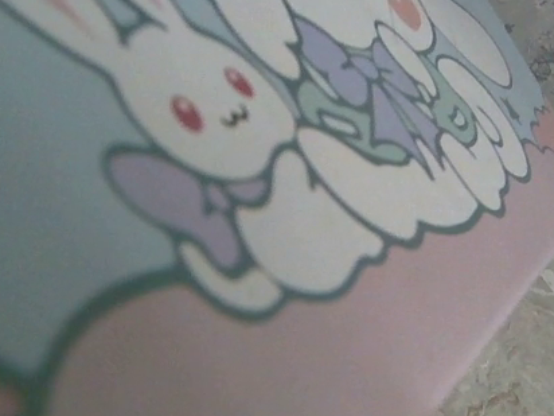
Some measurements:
Prompt: Which of point (512,401) and point (328,317) is at the front, depth-wise?
Options: point (328,317) | point (512,401)
Response: point (328,317)

Prompt: Find the depth of point (190,233).
Options: 2 inches | 8 inches | 5 inches | 3 inches
Response: 2 inches

Prompt: What's the camera depth reading for point (443,259)?
Options: 6 inches | 3 inches | 12 inches
Response: 3 inches

Prompt: how far is it point (511,319) to point (328,317)
Options: 2 inches | 9 inches | 4 inches
Response: 9 inches

Prompt: Camera distance of point (511,319)?
Options: 10 inches | 7 inches | 5 inches | 14 inches
Response: 10 inches

